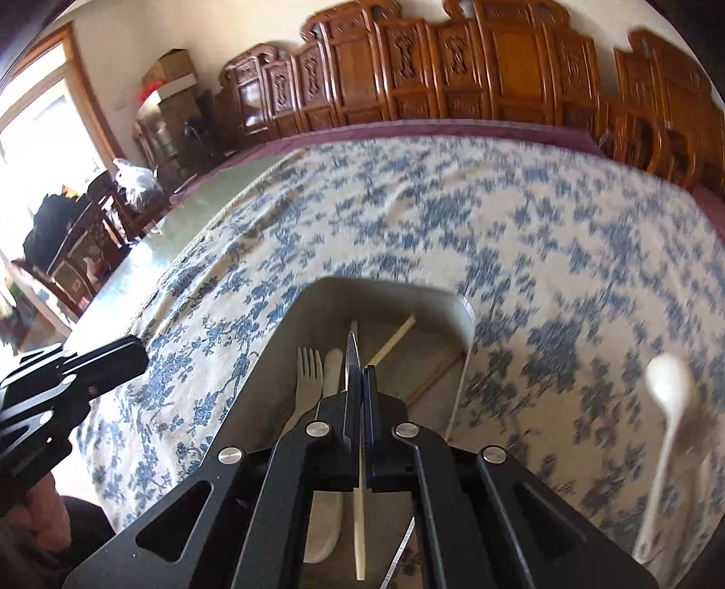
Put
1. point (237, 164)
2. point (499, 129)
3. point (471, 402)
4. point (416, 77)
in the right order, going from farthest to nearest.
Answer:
1. point (237, 164)
2. point (416, 77)
3. point (499, 129)
4. point (471, 402)

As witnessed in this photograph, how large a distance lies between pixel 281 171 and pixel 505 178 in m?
0.447

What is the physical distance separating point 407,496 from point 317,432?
4.39 inches

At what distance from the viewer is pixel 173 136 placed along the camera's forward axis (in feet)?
4.045

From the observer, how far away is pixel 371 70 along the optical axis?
0.906 meters

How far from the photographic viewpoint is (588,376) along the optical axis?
151mm

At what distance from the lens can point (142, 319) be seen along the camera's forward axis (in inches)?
13.46

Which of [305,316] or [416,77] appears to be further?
[416,77]

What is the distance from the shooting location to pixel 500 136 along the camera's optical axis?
710 millimetres

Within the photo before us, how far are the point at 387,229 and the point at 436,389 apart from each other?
7.66 inches

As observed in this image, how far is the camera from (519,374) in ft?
0.563

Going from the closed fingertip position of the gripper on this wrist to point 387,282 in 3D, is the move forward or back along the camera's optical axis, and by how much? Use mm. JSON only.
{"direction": "forward", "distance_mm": 56}

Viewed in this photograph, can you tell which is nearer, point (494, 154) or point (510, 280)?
point (510, 280)

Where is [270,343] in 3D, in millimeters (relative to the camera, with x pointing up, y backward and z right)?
(-25, -177, -60)

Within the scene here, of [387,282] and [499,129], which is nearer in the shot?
[387,282]

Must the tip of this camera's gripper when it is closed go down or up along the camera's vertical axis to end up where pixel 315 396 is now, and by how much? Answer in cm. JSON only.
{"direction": "down", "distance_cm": 2.9}

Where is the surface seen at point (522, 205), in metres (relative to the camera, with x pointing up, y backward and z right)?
(0.124, -0.287, 0.200)

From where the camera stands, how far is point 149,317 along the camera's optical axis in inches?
13.25

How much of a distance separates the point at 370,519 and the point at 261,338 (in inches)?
7.26

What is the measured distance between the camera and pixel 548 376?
0.163 m

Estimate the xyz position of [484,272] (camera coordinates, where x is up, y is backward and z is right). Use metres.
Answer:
(0.031, -0.237, 0.113)

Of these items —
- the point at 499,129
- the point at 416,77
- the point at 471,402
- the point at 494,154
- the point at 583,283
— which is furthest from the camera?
the point at 416,77

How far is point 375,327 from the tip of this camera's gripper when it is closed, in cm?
9.6

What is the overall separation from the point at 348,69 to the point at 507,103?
0.718 meters

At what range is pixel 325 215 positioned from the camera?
366 mm

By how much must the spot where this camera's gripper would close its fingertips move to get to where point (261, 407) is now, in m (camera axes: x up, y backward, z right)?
(-0.032, -0.043, -0.068)

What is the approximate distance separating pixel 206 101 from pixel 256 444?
2.171 m
